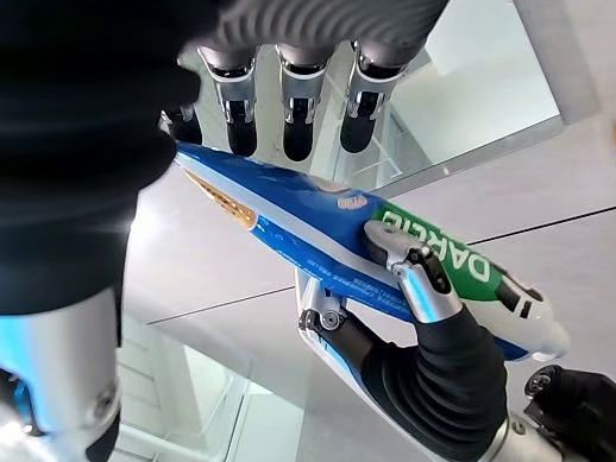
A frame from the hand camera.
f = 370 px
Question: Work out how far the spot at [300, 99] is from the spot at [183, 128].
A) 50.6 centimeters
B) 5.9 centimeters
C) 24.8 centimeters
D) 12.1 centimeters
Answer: B) 5.9 centimeters

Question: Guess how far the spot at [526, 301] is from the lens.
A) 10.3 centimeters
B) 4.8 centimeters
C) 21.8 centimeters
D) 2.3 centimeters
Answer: C) 21.8 centimeters

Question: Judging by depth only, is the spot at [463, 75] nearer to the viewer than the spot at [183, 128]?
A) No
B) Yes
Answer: A) No

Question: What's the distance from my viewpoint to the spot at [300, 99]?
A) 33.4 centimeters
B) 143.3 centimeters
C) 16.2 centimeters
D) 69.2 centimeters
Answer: C) 16.2 centimeters

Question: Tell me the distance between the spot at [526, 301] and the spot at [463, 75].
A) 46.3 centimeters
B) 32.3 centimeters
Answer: A) 46.3 centimeters

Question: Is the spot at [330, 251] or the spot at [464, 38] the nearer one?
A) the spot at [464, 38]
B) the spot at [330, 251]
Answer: B) the spot at [330, 251]

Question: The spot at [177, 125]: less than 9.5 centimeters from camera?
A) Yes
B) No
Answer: B) No

